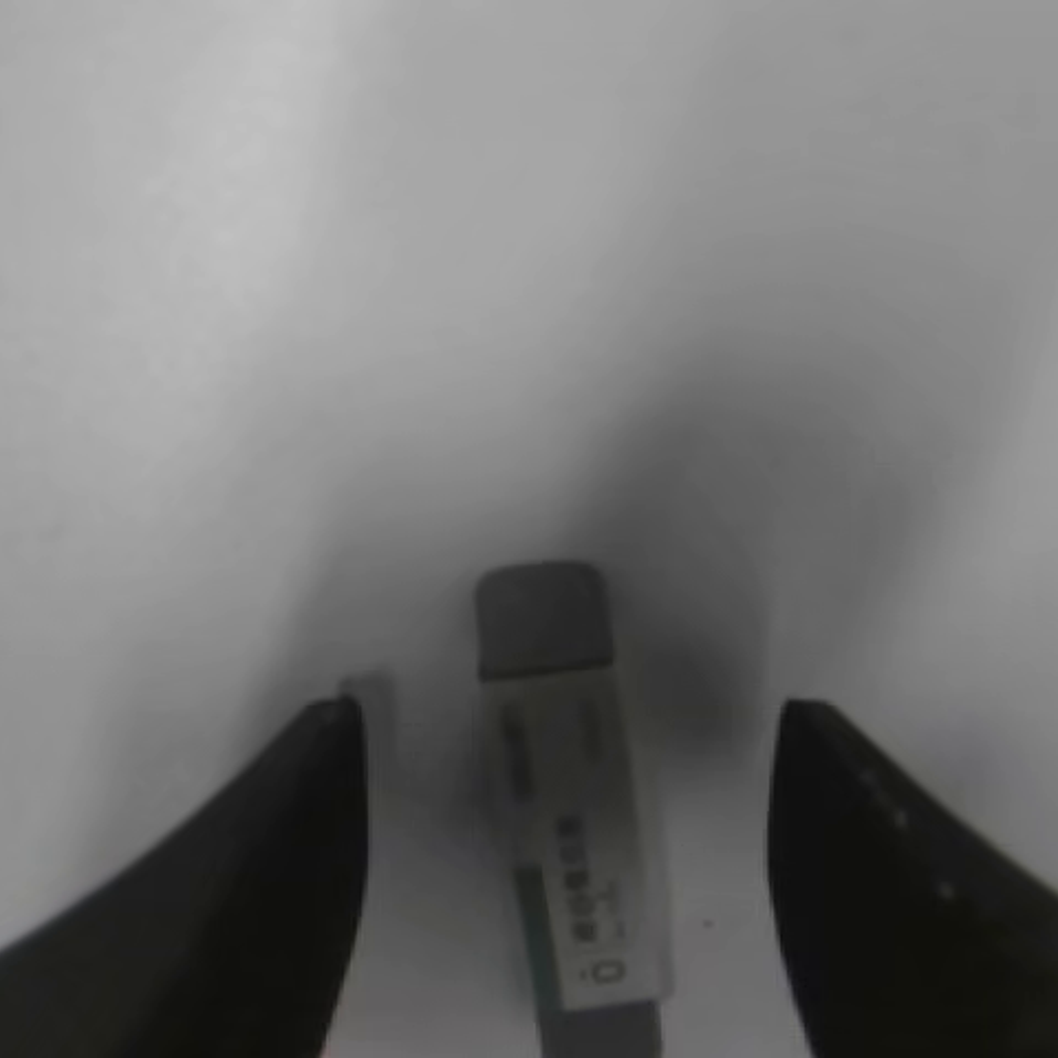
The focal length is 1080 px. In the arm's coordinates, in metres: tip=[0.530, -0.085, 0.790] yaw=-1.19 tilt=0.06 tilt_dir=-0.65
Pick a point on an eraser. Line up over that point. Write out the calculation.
Eraser: at (569, 840)
Going straight down, the gripper lands at: (568, 812)
Offset right in the image: about -0.001 m
Offset up in the image: about 0.004 m
Image right, in the arm's axes = (cos(yaw), sin(yaw)) = (cos(-1.19), sin(-1.19)) = (0.372, -0.928)
Image up, in the arm's axes = (-sin(yaw), cos(yaw)) = (0.928, 0.372)
Move = offset right * image right + offset up * image up = -0.001 * (0.372, -0.928) + 0.004 * (0.928, 0.372) = (0.003, 0.002) m
Target = tip + move = (0.530, -0.085) + (0.003, 0.002) = (0.533, -0.083) m
Distance to move = sqrt(0.003^2 + 0.002^2) = 0.004 m
Lined up before moving (within 0.02 m)? 0.004 < 0.02, so yes
